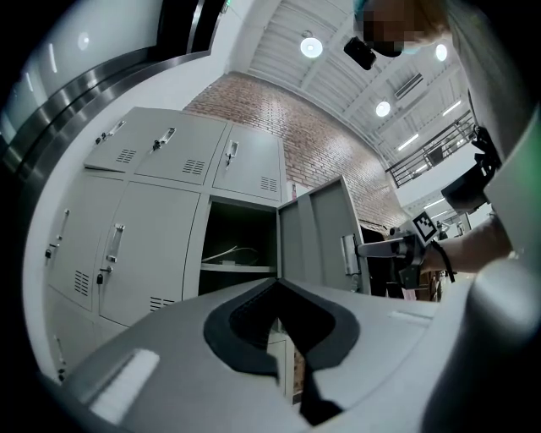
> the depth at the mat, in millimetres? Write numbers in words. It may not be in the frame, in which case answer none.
none
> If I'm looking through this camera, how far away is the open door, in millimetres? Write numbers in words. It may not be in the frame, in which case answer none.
Three hundred forty-four millimetres.
